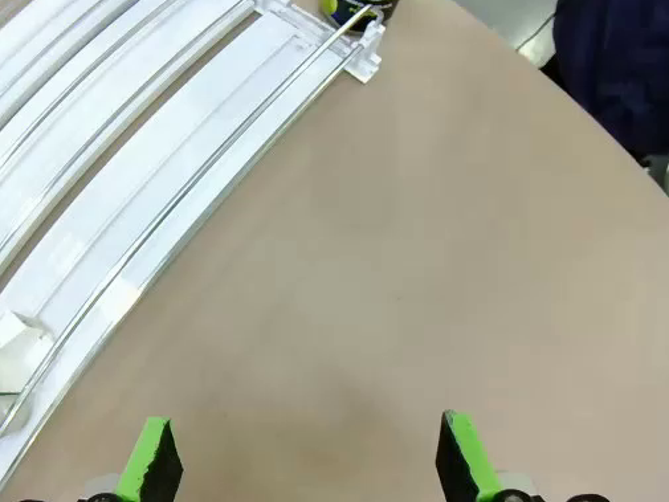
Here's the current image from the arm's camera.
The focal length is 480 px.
How distant is the surface at x=64, y=60 from the surface at x=255, y=228?
It's about 6.7 inches.
Depth estimate for the surface at x=345, y=86, please.
I'd say 11.7 inches.
Say how far the surface at x=559, y=192 is from the surface at x=372, y=370.
I get 7.2 inches.
What's the camera depth reading for the surface at x=93, y=449?
8.5 inches.
Let me know the depth of the surface at x=64, y=60.
Roughly 10.2 inches from the viewpoint.
The surface at x=255, y=228 closer than the surface at x=559, y=192? Write 1 for yes and 0 for no.
1
What's the length of the vector from the surface at x=627, y=224 to the surface at x=93, y=449?
Roughly 15.2 inches in a straight line.
